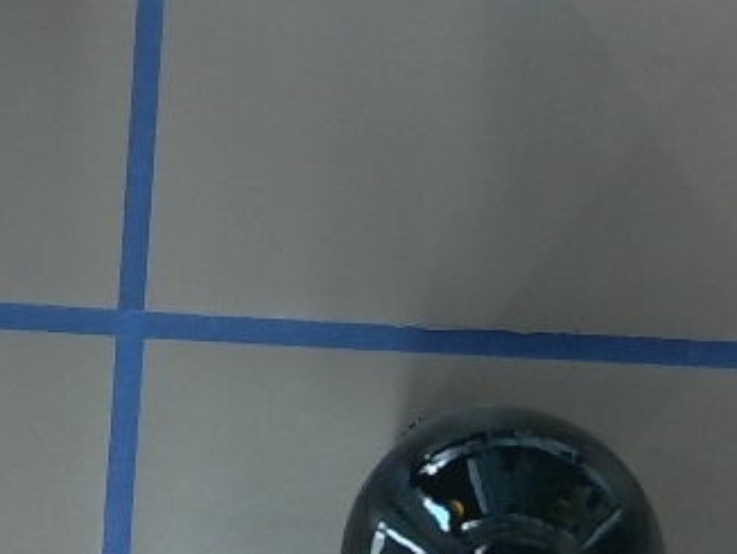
How far does the camera sit from pixel <7, 163>? Use millimeters. The scene depth at pixel <7, 163> is 394 millimeters.
How far does the camera sit from pixel <351, 356>? Use millimeters. The scene depth at pixel <351, 356> is 382 millimeters.
How far does the camera sit from pixel <613, 258>? Use millimeters. The scene depth at pixel <613, 258> is 380 millimeters.
How far does the camera sit from pixel <351, 134>? Use millimeters. The scene depth at pixel <351, 134> is 389 millimeters.
How far does the camera sit from pixel <690, 30>? Use millimeters. The scene depth at pixel <690, 30> is 385 millimeters.
How far does the camera sit from pixel <193, 143>? Use millimeters. The scene depth at pixel <193, 143> is 391 millimeters.
What's the length of the vector from pixel <206, 218> to pixel <351, 134>? Use millimeters. In the real scene, pixel <206, 218> and pixel <351, 134> are separated by 61 millimeters, point to point.
